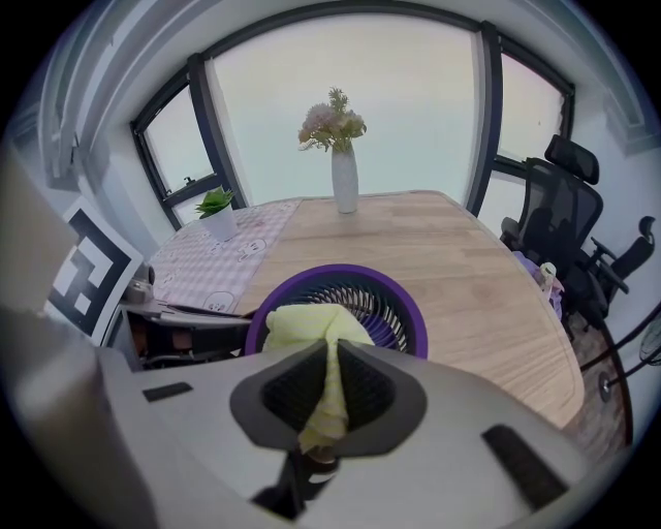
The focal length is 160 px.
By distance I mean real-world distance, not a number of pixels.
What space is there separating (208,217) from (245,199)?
828 millimetres

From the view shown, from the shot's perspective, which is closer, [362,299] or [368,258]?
[362,299]

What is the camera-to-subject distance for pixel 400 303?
0.133 meters

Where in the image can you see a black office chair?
(563, 208)

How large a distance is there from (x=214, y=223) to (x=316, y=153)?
0.748 m

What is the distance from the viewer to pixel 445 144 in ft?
2.190

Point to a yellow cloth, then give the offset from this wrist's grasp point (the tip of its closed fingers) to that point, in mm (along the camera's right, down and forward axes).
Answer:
[310, 324], offset (-12, -4, 15)

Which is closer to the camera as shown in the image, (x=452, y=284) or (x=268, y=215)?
(x=452, y=284)

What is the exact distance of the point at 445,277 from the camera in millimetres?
242

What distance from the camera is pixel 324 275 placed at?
0.172 meters

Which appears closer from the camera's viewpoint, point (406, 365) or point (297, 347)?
point (406, 365)

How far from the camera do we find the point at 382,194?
0.551 m

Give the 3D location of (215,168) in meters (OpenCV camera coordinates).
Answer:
(-0.800, -0.647, 0.802)

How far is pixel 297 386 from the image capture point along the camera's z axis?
2.66 inches

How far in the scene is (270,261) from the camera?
0.333m

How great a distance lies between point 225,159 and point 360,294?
48.20 inches

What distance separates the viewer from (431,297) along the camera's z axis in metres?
0.219

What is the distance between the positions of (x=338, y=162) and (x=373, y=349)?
0.424m

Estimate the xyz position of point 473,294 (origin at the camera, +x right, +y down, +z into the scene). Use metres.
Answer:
(0.232, 0.050, 0.206)
